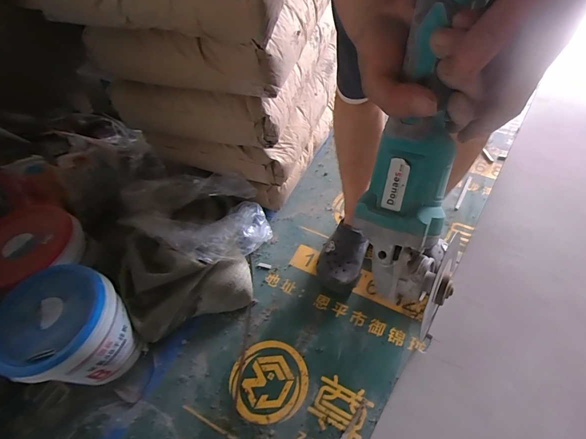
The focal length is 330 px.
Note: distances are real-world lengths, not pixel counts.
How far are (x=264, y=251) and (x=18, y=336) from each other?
504 millimetres

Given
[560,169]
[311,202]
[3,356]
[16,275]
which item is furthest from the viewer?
[311,202]

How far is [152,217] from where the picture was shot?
32.61 inches

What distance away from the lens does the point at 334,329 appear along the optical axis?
2.499 ft

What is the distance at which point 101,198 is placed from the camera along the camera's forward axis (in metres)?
0.981

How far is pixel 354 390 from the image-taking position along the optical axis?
0.685 m

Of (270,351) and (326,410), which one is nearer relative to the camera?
(326,410)

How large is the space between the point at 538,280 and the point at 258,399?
1.997ft

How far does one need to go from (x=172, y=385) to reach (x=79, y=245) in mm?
383

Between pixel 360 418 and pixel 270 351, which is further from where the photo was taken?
pixel 270 351

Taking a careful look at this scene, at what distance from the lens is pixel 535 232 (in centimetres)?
32.8

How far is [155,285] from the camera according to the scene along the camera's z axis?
2.569ft

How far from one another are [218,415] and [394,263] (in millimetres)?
620

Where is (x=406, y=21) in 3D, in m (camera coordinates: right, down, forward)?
(0.094, -0.164, 0.269)

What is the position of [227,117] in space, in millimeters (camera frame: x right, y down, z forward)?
(-136, -218, 733)

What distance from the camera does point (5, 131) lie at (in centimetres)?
98.6

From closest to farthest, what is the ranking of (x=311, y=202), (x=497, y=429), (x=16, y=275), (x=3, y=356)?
(x=497, y=429) → (x=3, y=356) → (x=16, y=275) → (x=311, y=202)

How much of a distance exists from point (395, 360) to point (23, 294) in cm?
76.2

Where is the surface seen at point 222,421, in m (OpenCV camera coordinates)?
(-0.140, 0.413, 0.703)

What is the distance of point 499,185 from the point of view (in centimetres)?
36.8

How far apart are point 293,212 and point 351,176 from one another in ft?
0.972

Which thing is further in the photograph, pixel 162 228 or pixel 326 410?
pixel 162 228

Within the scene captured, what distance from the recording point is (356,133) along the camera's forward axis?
2.064ft
